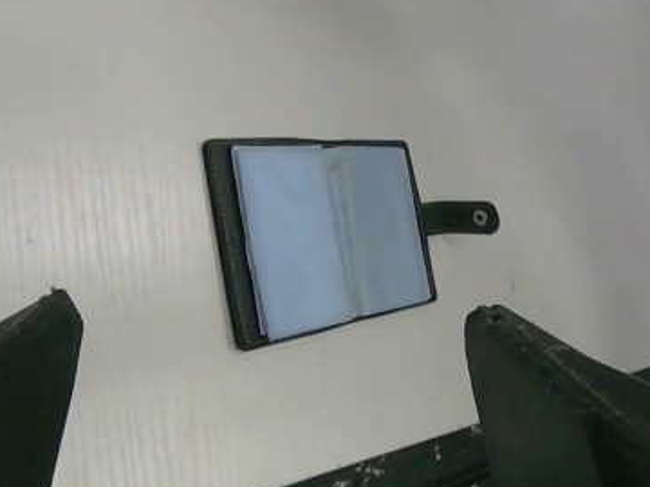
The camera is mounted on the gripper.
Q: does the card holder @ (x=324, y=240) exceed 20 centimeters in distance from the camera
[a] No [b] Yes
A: [b]
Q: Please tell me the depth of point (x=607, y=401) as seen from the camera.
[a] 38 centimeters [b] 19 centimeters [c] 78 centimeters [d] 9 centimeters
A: [d]
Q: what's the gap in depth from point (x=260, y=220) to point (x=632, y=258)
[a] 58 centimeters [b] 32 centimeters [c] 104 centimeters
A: [b]
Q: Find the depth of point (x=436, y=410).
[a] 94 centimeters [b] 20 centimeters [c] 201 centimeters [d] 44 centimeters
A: [d]
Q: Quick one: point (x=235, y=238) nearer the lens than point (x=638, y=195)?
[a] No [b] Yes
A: [b]
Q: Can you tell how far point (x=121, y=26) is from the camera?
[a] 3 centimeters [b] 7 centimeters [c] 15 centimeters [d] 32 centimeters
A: [d]
